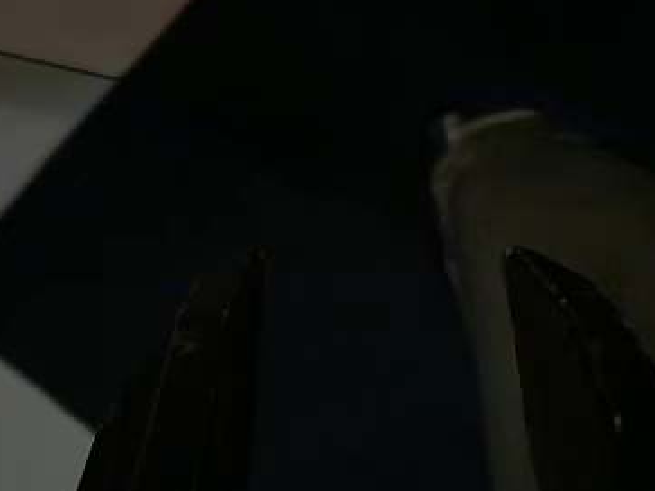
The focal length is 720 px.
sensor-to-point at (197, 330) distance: 84 mm.
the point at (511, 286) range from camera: 110 mm.
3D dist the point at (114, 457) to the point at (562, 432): 52 mm.
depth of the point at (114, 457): 72 mm.
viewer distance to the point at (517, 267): 107 mm.
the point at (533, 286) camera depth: 100 mm.
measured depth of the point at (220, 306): 88 mm.
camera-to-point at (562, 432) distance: 89 mm.
